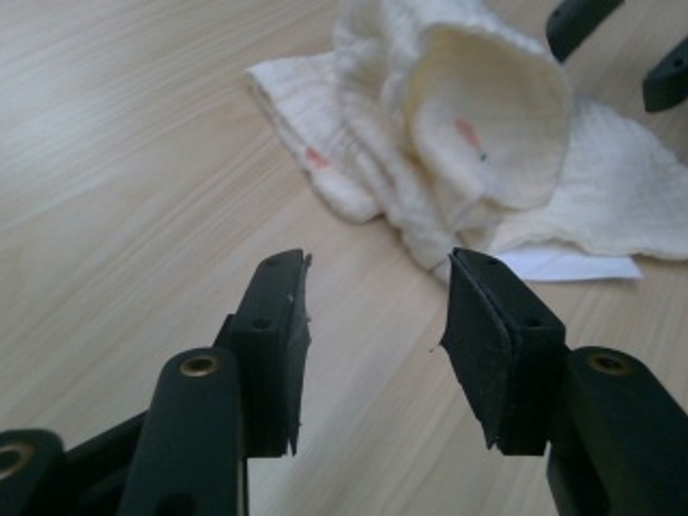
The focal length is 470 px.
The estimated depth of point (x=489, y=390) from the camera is 8.2 centimeters.
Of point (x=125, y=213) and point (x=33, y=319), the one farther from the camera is point (x=125, y=213).
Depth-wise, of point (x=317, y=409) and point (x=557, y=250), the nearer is point (x=317, y=409).
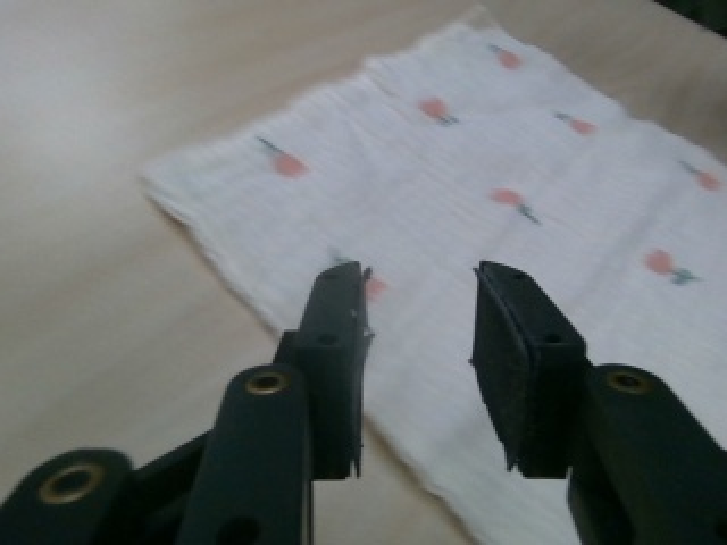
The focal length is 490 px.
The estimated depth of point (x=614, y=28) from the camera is 41.4 centimeters.
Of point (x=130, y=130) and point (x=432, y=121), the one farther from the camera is point (x=432, y=121).
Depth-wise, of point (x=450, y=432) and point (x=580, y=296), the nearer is point (x=450, y=432).
